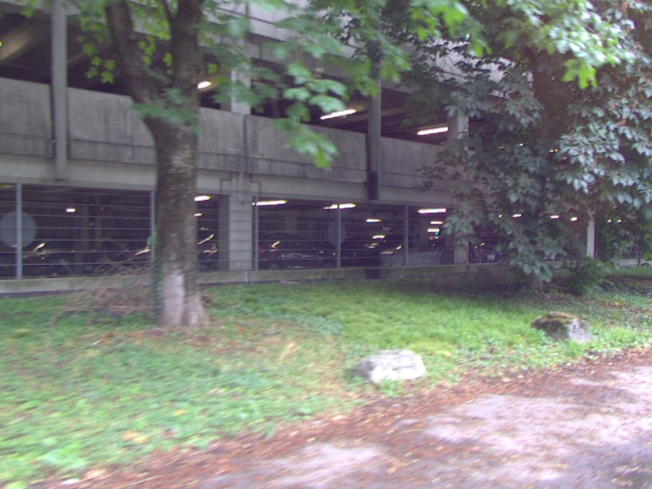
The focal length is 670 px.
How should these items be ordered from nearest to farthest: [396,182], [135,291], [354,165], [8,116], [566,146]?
[135,291]
[566,146]
[8,116]
[354,165]
[396,182]

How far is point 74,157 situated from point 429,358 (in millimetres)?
7226

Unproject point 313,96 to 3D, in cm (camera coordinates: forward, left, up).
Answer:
(449, 9, 94)

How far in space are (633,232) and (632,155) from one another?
8.31 feet

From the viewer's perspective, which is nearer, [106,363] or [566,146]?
[106,363]

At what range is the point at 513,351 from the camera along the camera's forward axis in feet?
26.6

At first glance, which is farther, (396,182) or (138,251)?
(396,182)

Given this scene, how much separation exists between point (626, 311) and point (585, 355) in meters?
4.36

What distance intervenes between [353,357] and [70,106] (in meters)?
7.18

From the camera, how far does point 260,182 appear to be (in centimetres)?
1442

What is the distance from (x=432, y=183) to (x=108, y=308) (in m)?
11.7

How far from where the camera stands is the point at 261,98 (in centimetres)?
496

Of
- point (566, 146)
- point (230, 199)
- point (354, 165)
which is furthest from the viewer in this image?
point (354, 165)

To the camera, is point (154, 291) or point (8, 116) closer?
point (154, 291)

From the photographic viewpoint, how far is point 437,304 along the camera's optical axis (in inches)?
420

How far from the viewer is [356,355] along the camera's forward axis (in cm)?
725

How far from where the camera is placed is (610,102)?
1005cm

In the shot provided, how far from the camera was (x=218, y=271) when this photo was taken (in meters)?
13.4

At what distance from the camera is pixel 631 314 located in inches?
470

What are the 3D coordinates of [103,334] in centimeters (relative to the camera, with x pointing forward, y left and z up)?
(705, 239, -93)

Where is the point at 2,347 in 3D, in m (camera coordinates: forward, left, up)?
(6.20, 3.09, -0.95)

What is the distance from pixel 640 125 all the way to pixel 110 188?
865 centimetres

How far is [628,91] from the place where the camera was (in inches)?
401
